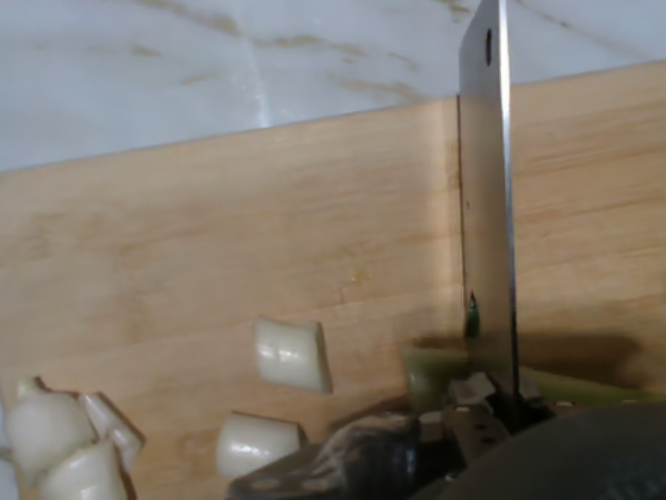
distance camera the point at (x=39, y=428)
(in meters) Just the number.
0.245

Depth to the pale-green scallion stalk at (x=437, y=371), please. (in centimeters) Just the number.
25.2

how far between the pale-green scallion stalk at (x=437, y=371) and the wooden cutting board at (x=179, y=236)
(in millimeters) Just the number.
118

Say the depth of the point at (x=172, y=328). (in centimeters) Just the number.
26.2

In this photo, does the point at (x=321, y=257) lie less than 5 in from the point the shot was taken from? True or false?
False

